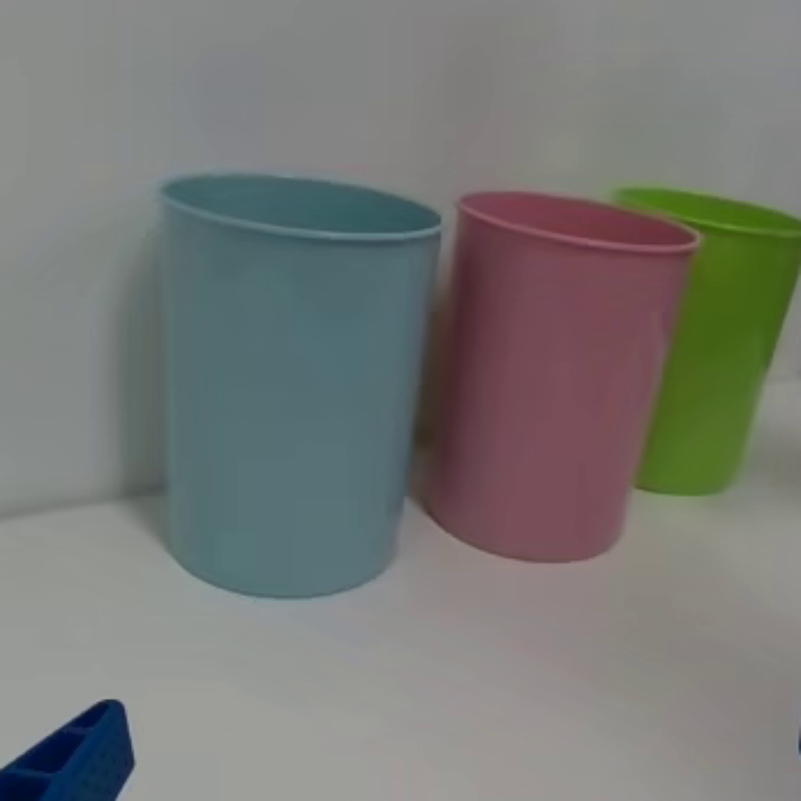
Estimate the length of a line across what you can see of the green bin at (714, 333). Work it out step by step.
Physical size ≈ 23.8 cm
Opposite edges: (712, 197), (712, 495)
Size in pixels = 495 - 197 = 298 px
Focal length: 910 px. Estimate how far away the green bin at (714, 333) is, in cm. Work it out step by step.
Distance = focal length * physical size / size in pixels = 910 * 23.8 / 298 = 72.7 cm
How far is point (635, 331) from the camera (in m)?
0.538
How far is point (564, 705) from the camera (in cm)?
46.8
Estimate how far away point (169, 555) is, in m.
0.544
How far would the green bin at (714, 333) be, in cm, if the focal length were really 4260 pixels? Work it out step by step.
Distance = focal length * physical size / size in pixels = 4260 * 23.8 / 298 = 340.2 cm
